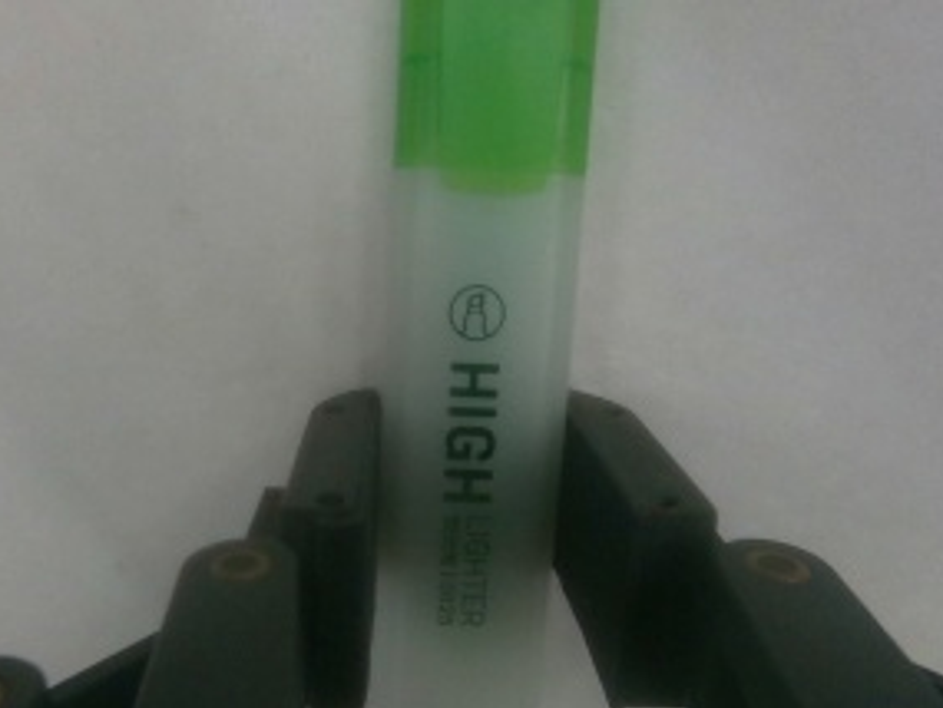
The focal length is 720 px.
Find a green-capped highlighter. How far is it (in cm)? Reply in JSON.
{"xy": [494, 54], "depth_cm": 7.5}
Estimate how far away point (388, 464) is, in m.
0.09
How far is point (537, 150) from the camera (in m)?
0.08
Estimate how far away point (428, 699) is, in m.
0.09
